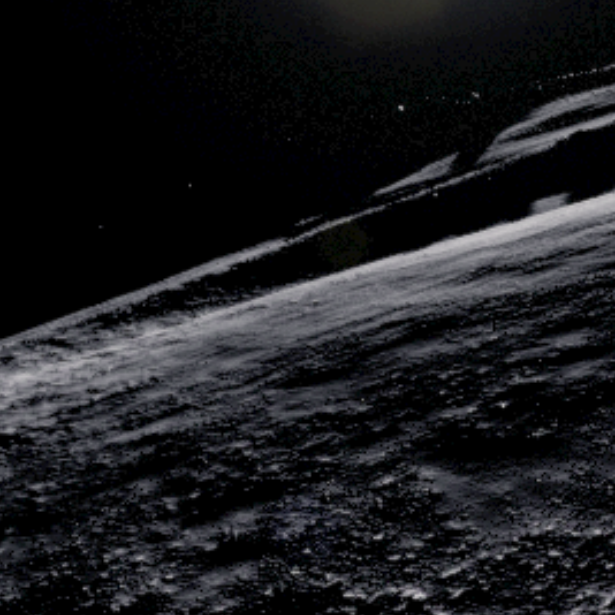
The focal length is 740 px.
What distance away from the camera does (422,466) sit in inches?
258

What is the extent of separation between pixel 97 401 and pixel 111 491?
5371 millimetres

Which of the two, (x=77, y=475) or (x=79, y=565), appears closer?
(x=79, y=565)

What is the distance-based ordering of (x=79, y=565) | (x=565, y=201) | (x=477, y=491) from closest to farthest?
(x=477, y=491) < (x=79, y=565) < (x=565, y=201)

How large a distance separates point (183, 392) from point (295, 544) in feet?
21.5

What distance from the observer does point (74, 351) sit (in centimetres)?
2343

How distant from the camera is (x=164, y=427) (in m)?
10.5

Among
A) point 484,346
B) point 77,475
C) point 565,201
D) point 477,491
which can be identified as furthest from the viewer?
point 565,201

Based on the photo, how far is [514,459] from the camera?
6073 millimetres

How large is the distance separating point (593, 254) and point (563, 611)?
8.03m

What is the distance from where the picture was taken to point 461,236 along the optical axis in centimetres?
2465

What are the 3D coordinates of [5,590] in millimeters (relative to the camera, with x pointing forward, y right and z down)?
(7237, -3012, 2862)

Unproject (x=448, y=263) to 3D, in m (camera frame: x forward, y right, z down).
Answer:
(15.63, 2.98, -0.85)

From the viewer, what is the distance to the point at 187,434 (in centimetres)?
981

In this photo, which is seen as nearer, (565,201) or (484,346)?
(484,346)

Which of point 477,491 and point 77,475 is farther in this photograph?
point 77,475

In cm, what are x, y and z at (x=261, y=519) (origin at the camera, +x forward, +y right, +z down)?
(671, -42, 200)

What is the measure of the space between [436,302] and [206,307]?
14.3m

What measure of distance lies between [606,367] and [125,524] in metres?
5.20

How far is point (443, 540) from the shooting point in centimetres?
534

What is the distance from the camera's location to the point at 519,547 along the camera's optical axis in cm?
493

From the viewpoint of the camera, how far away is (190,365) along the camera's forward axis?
14.5 meters

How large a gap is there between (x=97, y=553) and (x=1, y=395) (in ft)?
41.5
